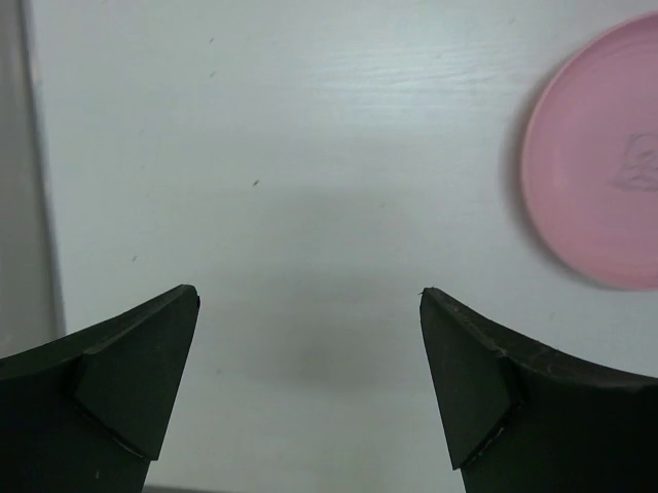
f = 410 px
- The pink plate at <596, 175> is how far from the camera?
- 31.4 centimeters
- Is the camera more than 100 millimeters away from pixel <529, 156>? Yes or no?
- Yes
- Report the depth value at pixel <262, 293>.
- 36.2 centimeters
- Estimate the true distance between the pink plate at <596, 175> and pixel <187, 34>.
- 34.7 centimeters
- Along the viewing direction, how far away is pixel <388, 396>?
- 36.7 centimeters
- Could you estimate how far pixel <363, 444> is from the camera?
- 37.8 centimeters
